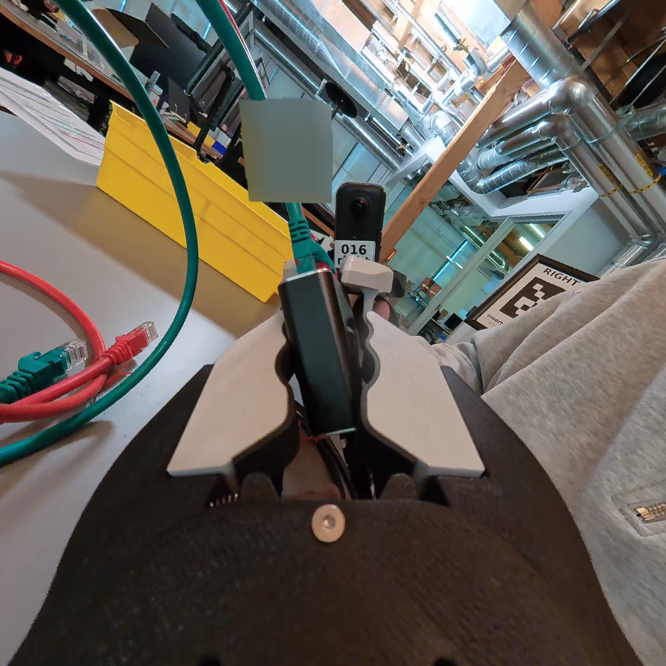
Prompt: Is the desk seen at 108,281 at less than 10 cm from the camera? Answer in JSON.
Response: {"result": false}

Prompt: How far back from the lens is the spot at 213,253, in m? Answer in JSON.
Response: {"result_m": 0.395}

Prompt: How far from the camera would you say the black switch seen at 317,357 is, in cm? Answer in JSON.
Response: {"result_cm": 9.9}

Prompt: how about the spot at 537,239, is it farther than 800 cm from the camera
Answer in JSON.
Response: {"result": false}

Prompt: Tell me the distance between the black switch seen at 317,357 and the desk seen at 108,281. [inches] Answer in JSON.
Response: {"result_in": 9.2}

